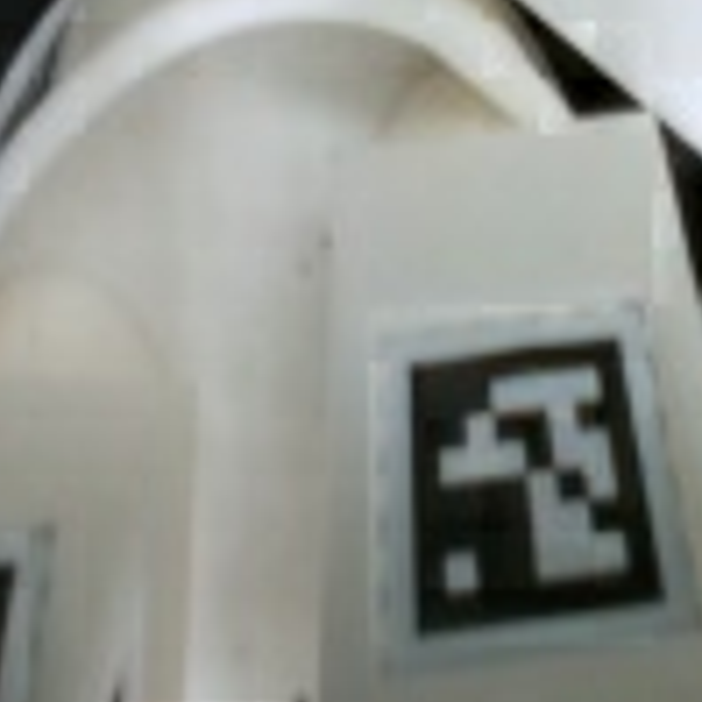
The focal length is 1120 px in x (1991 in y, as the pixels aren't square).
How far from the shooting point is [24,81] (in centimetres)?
14.5

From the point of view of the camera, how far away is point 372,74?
146 millimetres

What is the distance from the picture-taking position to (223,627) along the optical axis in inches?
6.52

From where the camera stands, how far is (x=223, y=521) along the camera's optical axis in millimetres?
163

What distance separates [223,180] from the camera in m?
0.150

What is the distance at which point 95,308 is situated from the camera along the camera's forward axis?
5.94 inches

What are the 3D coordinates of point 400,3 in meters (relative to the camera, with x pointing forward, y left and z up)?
(0.123, -0.005, 0.022)

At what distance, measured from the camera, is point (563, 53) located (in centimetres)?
15.9

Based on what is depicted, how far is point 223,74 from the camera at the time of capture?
14.6 cm

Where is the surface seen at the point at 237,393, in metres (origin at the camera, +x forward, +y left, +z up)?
(0.158, 0.015, -0.003)

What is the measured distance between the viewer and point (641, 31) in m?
0.131

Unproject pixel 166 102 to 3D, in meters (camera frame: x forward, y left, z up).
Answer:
(0.146, 0.023, 0.018)
